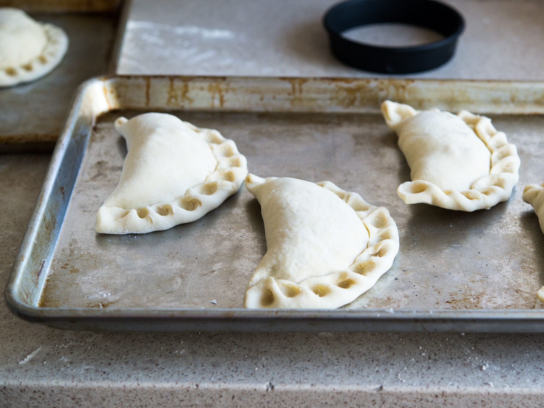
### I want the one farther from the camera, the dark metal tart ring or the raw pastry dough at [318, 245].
the dark metal tart ring

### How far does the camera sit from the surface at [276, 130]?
about 70.9cm

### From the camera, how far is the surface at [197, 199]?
about 62.0cm

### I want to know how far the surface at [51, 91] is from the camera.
about 80.5cm

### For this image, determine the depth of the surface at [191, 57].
about 87.0cm

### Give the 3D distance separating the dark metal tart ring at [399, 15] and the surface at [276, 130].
about 26.3cm

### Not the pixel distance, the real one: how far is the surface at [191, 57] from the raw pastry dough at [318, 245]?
about 36.4cm

